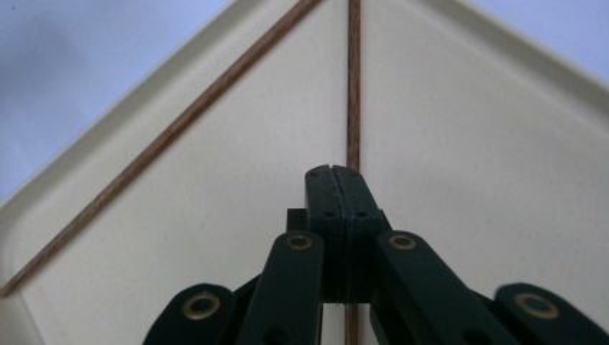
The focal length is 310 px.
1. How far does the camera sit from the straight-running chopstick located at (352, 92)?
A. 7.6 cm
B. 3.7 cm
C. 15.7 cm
C. 15.7 cm
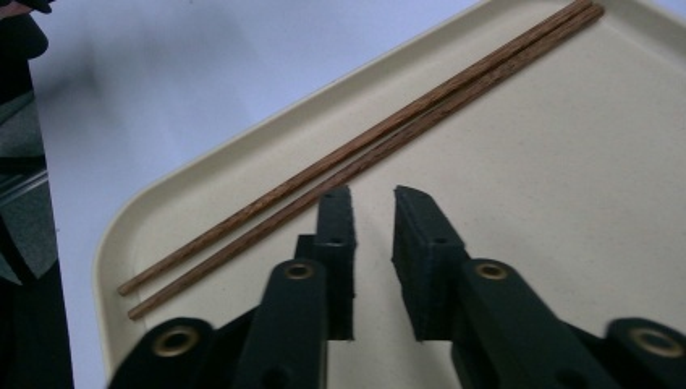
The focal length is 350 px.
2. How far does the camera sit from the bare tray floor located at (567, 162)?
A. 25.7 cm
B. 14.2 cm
B. 14.2 cm
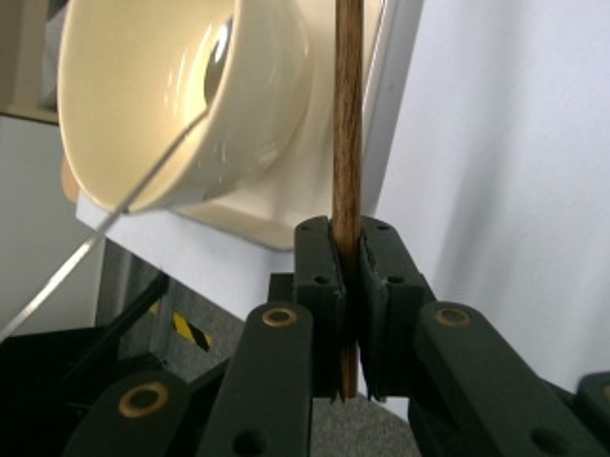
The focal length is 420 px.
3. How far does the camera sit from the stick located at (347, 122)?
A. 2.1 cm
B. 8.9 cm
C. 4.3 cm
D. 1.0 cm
B. 8.9 cm
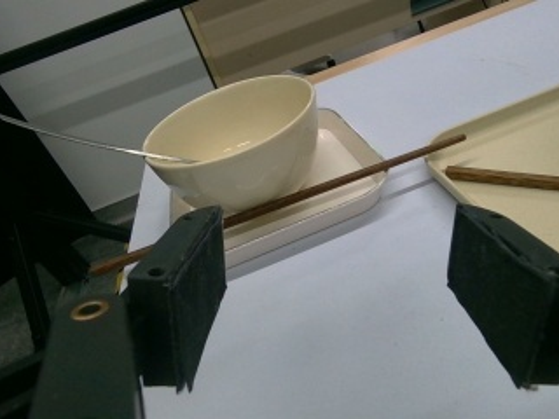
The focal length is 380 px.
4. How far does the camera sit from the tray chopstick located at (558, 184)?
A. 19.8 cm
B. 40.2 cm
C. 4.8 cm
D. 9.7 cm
A. 19.8 cm
